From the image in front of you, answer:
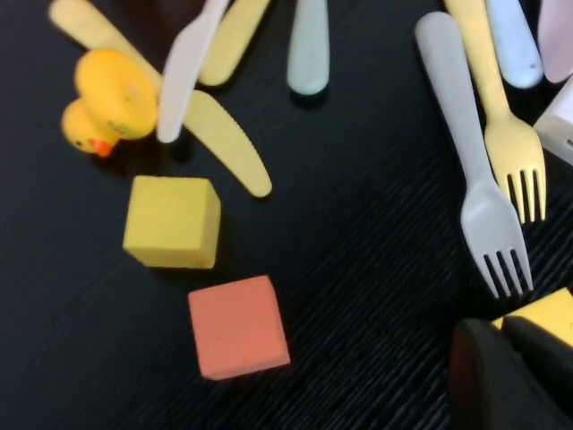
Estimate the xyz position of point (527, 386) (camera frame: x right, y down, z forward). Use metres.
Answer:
(0.037, 0.025, 0.083)

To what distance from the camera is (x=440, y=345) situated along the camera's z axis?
0.25 meters

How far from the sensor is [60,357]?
0.26m

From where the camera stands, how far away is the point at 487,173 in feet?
0.88

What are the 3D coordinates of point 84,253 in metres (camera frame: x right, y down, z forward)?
(-0.101, 0.016, 0.277)

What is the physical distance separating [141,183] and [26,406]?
117 mm

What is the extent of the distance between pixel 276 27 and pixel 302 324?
0.574 feet

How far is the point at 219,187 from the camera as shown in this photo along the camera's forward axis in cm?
28.5

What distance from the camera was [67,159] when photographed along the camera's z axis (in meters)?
0.30

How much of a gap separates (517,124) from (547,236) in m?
0.06

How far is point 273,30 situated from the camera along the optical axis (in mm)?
318

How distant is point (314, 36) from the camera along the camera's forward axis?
30.8 centimetres

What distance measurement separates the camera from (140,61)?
0.999ft

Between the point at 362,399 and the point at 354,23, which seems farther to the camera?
the point at 354,23

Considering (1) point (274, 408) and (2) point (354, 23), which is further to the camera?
(2) point (354, 23)

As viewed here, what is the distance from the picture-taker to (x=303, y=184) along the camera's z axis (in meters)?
0.28

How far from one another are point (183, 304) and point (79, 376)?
5.8cm

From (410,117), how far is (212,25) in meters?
0.12

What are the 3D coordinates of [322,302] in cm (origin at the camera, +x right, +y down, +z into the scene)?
(1.9, 3.9, 26.0)

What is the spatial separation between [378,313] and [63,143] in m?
0.19
